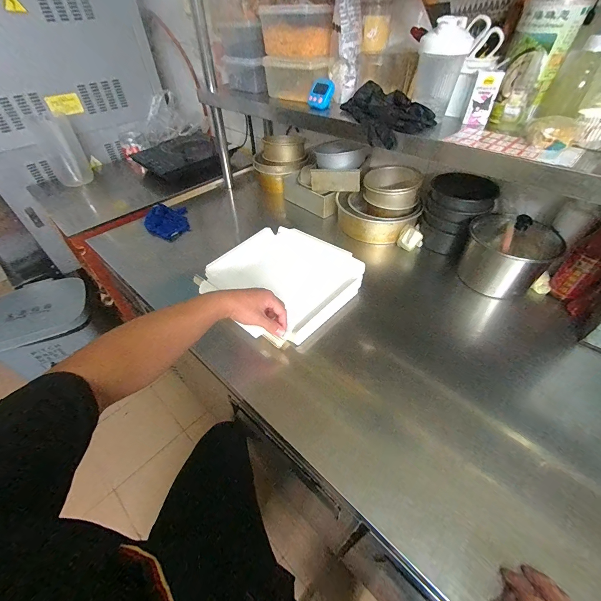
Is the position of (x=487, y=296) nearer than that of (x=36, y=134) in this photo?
Yes

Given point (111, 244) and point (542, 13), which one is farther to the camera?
point (111, 244)

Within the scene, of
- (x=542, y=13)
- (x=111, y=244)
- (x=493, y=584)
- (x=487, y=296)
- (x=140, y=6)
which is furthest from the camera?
(x=140, y=6)

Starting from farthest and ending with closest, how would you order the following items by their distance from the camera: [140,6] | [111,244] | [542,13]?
[140,6]
[111,244]
[542,13]

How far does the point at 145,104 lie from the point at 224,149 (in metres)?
0.57

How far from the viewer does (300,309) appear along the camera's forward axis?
0.66 m

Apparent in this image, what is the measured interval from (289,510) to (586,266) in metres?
1.11

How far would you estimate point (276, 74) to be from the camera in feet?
2.56

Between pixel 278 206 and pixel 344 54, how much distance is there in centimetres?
51.7

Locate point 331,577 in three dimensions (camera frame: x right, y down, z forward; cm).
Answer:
(9.6, 85.7, 91.1)

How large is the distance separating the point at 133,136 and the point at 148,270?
1.974 ft

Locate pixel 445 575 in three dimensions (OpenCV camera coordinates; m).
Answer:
(0.186, 0.352, 0.377)

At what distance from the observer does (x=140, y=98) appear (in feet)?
4.16

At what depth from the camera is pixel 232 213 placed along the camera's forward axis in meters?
1.30

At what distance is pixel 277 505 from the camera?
105.6cm

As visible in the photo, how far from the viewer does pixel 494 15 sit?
0.59 meters

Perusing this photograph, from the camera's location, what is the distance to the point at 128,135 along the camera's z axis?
1247 millimetres

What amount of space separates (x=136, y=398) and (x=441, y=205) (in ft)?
4.58

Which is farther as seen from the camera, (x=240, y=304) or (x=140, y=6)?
(x=140, y=6)

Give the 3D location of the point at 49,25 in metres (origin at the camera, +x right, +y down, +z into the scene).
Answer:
(-0.851, -0.933, 0.996)

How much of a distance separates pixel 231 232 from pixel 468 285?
98.6cm

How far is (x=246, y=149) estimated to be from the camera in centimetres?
128.0

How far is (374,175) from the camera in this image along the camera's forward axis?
3.026ft
